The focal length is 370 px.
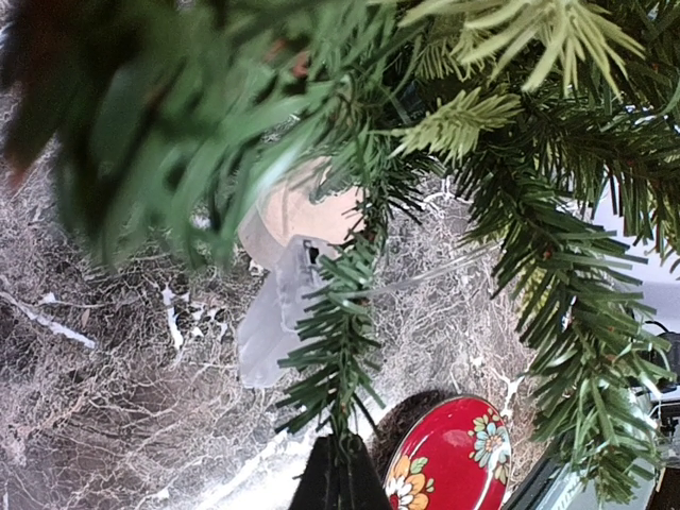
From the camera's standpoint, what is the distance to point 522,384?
34.6 centimetres

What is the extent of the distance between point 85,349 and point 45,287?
46mm

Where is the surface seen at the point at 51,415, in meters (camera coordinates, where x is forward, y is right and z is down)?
(0.158, -0.166, 0.095)

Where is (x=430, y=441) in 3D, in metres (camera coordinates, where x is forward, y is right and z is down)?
(0.265, 0.082, 0.151)

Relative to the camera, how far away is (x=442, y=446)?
10.63 inches

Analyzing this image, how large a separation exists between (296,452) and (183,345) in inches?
4.11

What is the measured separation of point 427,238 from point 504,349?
0.481ft

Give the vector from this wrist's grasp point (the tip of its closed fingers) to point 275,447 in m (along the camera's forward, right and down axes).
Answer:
(0.125, -0.039, 0.073)

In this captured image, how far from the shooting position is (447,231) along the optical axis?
1.137 feet

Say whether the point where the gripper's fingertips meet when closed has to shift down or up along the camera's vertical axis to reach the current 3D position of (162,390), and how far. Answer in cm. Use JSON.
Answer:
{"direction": "down", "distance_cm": 2.8}

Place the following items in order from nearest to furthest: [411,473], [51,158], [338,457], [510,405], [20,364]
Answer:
1. [338,457]
2. [20,364]
3. [51,158]
4. [411,473]
5. [510,405]

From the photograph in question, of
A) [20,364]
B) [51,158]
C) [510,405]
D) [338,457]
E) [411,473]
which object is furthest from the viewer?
[510,405]

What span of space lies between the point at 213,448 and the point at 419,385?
0.170m

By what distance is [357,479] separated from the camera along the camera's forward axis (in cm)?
6.8

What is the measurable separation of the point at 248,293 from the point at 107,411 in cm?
12.1

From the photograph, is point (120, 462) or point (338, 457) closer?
point (338, 457)

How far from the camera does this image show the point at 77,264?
0.189 metres

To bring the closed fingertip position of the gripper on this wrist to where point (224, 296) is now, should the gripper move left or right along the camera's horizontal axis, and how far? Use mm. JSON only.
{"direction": "left", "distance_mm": 72}

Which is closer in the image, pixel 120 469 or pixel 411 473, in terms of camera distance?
pixel 120 469

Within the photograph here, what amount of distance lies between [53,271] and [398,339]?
0.842 feet

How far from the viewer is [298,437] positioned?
0.744 ft

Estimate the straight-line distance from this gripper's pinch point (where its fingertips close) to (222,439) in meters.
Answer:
0.146

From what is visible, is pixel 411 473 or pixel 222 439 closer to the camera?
pixel 222 439

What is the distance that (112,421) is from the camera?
0.576 ft

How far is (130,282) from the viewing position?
0.204m

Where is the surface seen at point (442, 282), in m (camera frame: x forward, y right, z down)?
(0.325, 0.103, 0.024)

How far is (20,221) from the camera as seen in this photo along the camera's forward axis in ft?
0.575
